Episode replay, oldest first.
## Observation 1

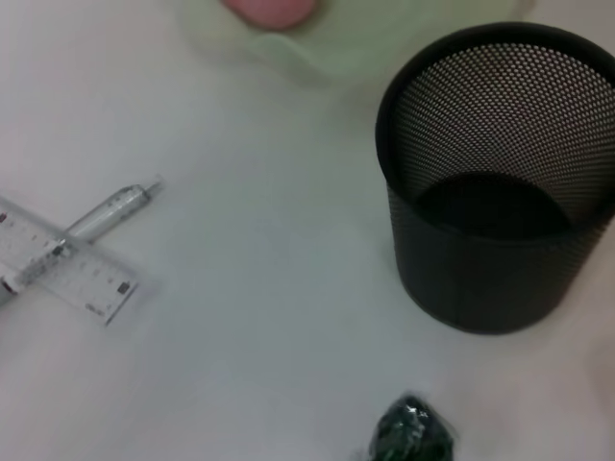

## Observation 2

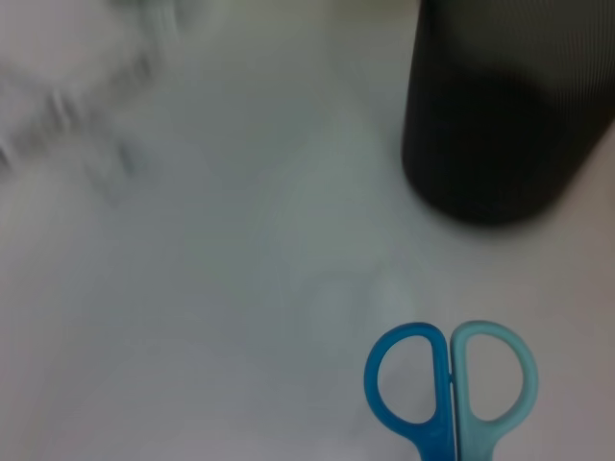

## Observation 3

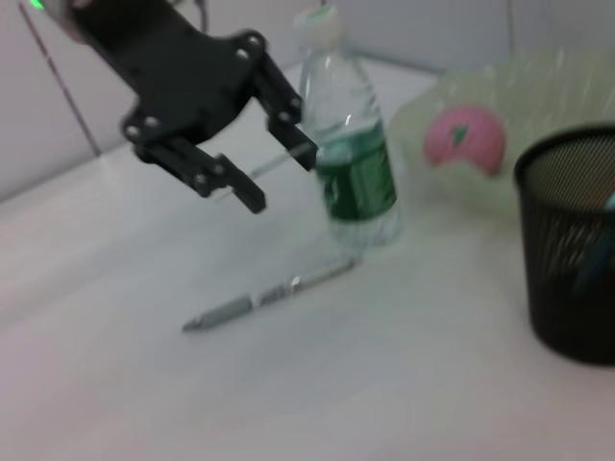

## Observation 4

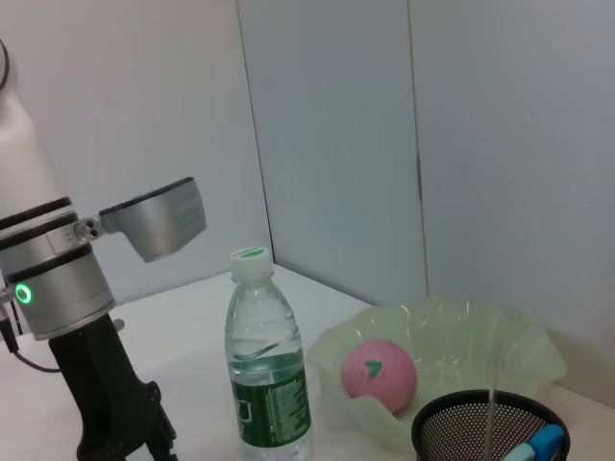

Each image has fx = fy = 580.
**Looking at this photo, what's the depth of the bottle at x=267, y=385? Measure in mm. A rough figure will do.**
About 434 mm.

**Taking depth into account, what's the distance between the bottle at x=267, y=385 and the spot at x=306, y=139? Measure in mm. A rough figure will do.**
About 444 mm.

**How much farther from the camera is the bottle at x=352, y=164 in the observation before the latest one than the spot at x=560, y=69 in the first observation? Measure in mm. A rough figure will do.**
220 mm.

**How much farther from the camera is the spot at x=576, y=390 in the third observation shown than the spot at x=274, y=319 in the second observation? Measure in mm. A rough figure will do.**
52 mm.

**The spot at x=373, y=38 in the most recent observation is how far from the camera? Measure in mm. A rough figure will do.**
About 631 mm.

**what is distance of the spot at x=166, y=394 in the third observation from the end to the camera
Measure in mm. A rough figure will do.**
About 258 mm.

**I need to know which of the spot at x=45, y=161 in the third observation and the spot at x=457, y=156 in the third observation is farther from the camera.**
The spot at x=45, y=161 in the third observation.

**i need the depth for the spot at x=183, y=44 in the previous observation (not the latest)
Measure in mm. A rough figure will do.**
About 337 mm.

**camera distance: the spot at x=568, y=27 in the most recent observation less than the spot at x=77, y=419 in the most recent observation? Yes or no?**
Yes.

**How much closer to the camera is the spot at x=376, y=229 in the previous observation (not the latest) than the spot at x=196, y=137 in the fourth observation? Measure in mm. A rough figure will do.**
433 mm.

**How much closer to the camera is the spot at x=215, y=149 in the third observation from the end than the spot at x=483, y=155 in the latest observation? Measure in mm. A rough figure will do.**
250 mm.

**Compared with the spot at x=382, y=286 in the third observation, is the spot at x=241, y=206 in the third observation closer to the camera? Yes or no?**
No.

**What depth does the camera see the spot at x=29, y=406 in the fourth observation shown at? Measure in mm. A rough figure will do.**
About 613 mm.

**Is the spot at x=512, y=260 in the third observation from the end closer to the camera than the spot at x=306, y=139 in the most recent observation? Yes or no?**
Yes.

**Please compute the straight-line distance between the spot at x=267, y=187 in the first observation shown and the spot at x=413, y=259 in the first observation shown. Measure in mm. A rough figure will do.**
About 115 mm.

